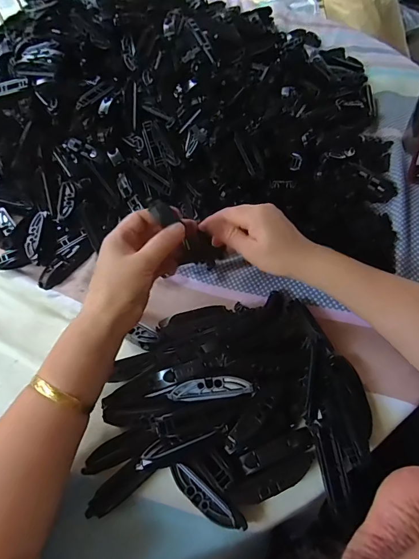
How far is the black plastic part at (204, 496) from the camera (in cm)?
29.3
